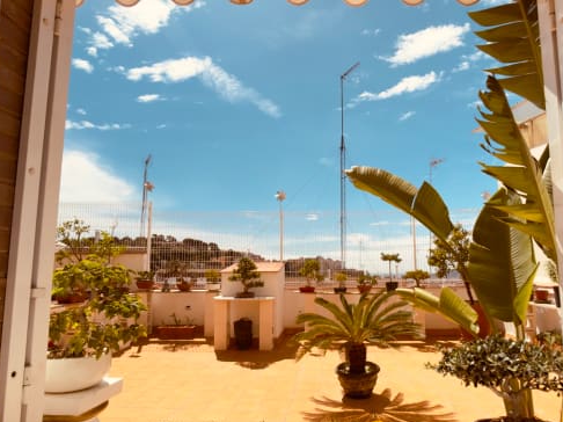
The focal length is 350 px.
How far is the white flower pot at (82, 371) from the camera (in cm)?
173.5
